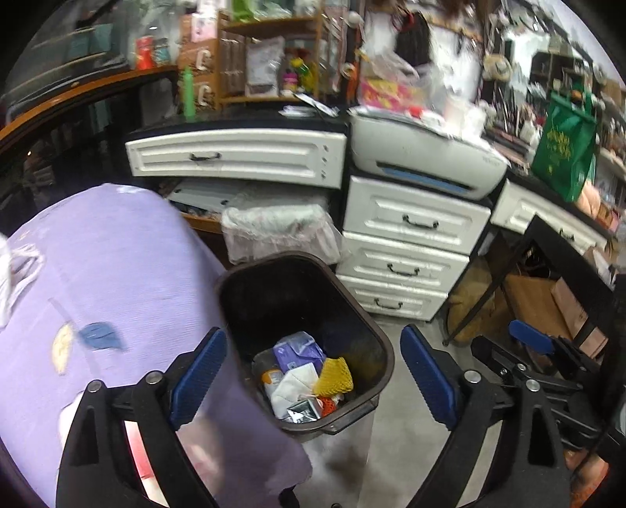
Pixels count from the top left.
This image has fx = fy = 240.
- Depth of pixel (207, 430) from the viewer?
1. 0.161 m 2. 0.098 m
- 2. 0.098 m
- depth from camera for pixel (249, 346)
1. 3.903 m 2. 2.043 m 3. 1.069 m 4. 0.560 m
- 4. 0.560 m
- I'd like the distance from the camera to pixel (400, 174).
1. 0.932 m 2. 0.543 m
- 2. 0.543 m
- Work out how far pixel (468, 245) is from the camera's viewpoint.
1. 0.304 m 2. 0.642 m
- 2. 0.642 m
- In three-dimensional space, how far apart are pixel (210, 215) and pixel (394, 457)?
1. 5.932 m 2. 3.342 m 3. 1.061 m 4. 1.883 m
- 3. 1.061 m
